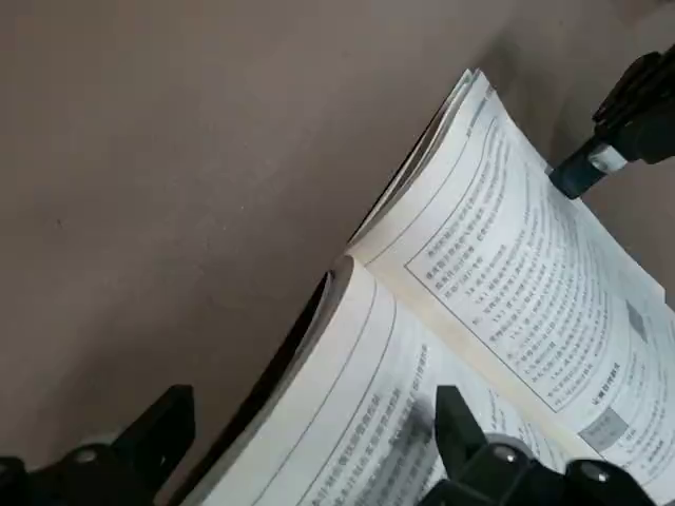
<question>Which one is less deep in the scene, the spot at pixel [579, 190] or the spot at pixel [56, 280]?
Options: the spot at pixel [579, 190] | the spot at pixel [56, 280]</question>
<answer>the spot at pixel [56, 280]</answer>
<question>How much extra distance from the camera does the spot at pixel [196, 317] have compared with the spot at pixel [38, 388]?
Options: 0.2 in | 2.3 in | 1.0 in | 0.5 in</question>
<answer>1.0 in</answer>
<question>closest to cam between the spot at pixel [648, 258] and the spot at pixel [439, 369]?
Options: the spot at pixel [439, 369] | the spot at pixel [648, 258]</question>
<answer>the spot at pixel [439, 369]</answer>
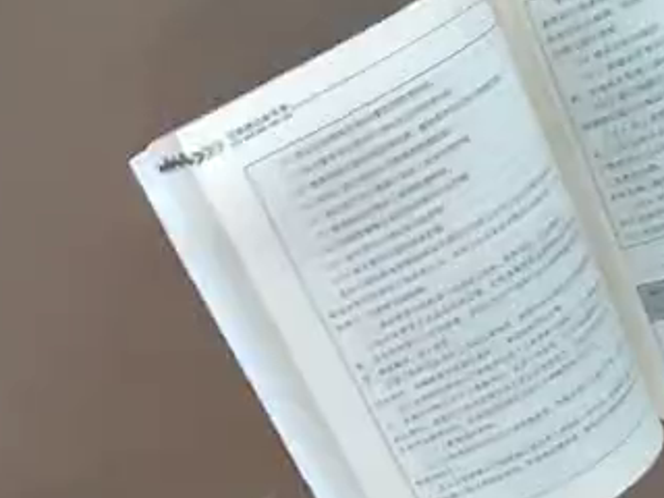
<question>Which one is less deep in the scene, the spot at pixel [349, 129] or the spot at pixel [519, 451]?
Options: the spot at pixel [519, 451] | the spot at pixel [349, 129]</question>
<answer>the spot at pixel [349, 129]</answer>
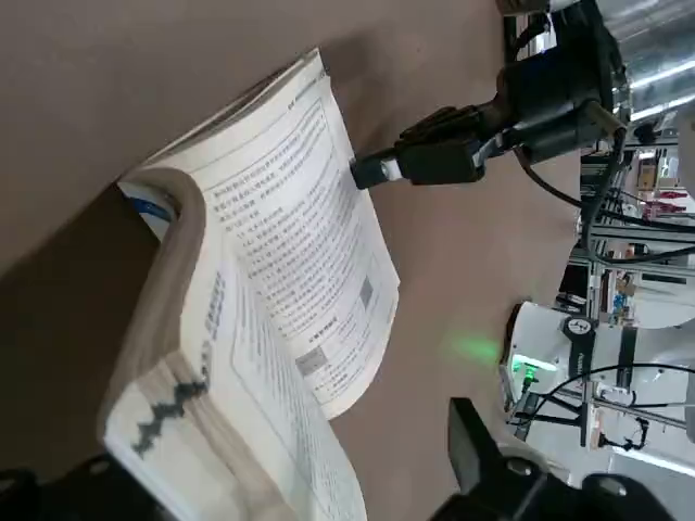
<question>Which one is less deep in the scene, the spot at pixel [25, 180] or the spot at pixel [130, 60]?
Options: the spot at pixel [25, 180] | the spot at pixel [130, 60]</question>
<answer>the spot at pixel [25, 180]</answer>
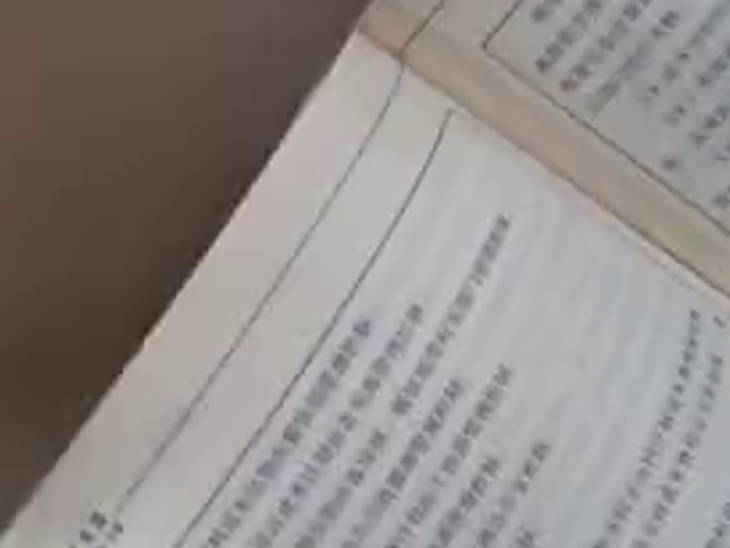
<question>Which one is less deep in the scene, the spot at pixel [632, 177] or the spot at pixel [70, 461]?
Options: the spot at pixel [70, 461] | the spot at pixel [632, 177]</question>
<answer>the spot at pixel [70, 461]</answer>
